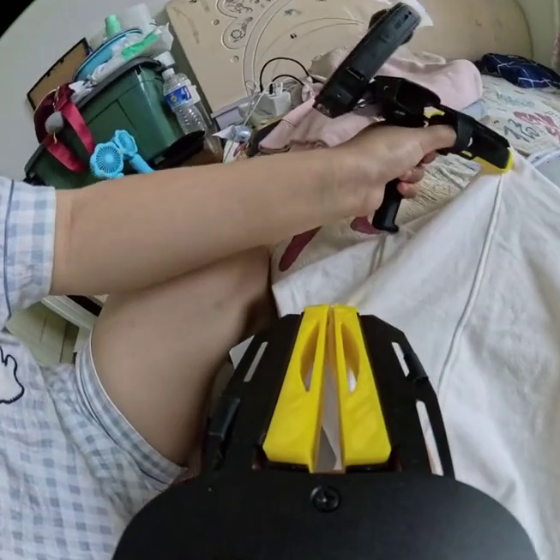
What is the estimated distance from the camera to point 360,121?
45.6 centimetres

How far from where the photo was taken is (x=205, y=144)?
1001mm

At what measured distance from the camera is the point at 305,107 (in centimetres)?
67.4

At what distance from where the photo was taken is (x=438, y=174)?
0.475 metres

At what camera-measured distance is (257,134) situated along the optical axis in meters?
0.771

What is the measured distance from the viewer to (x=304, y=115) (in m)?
0.649

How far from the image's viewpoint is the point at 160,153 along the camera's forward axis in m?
1.036

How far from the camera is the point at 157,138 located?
3.240 feet

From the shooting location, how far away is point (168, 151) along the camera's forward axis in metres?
0.959
